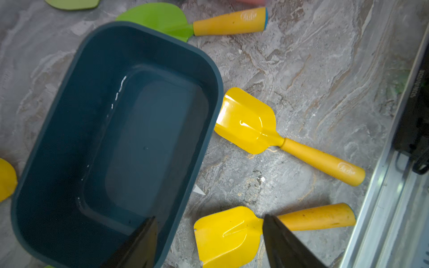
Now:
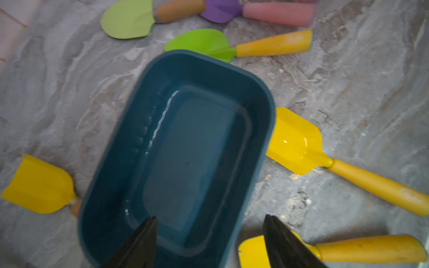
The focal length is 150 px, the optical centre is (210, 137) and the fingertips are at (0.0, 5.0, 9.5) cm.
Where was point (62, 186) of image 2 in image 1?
[4, 178]
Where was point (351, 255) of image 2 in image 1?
[295, 225]
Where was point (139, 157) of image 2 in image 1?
[90, 142]
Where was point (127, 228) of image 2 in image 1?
[79, 216]
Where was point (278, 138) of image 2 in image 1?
[234, 120]
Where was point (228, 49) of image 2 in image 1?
[185, 27]
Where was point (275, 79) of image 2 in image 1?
[234, 59]
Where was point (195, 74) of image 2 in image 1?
[147, 52]
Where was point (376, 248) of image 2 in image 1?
[316, 216]
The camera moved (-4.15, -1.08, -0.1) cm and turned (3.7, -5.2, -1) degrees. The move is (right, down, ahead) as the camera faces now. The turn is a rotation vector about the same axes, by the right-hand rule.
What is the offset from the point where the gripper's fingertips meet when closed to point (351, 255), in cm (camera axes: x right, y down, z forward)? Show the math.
Same point in image 1: (295, 225)
Lens distortion: small
Without the rotation = (295, 225) rotated by (-3.7, 5.2, 1) degrees = (316, 246)
Disparity in x = 316 - 351 = -35 px
Pixels from centre = 316 - 210 = 106 px
Depth = (focal length · move right - pixels from centre · move ahead) / disparity = (150 · (-4.15) - 106 · (-0.1)) / (-35) = (-622.5 - (-10.6)) / (-35) = -611.9 / (-35) = 17.5 cm
Right of the camera ≈ 16.5 cm
Down from the camera ≈ 13.0 cm
From the fingertips = (right, down, depth) - fingertips = (16.5, 13.0, 17.5) - (0.0, 5.0, 9.5) = (16.5, 8.0, 8.0) cm
If I closed now, would that point be between the fingertips? no
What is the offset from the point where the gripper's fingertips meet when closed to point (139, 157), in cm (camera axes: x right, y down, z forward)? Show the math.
Same point in image 1: (90, 142)
Lens distortion: small
Without the rotation = (90, 142) rotated by (-3.7, 5.2, 1) degrees = (110, 149)
Disparity in x = 110 - 139 = -29 px
Pixels from centre = 110 - 210 = -100 px
Depth = (focal length · move right - pixels from centre · move ahead) / disparity = (150 · (-4.15) - (-100) · (-0.1)) / (-29) = (-622.5 - 10) / (-29) = -632.5 / (-29) = 21.8 cm
Right of the camera ≈ -10.3 cm
Down from the camera ≈ 2.7 cm
From the fingertips = (right, down, depth) - fingertips = (-10.3, 2.7, 21.8) - (0.0, 5.0, 9.5) = (-10.3, -2.3, 12.3) cm
If I closed now, would that point be between the fingertips? no
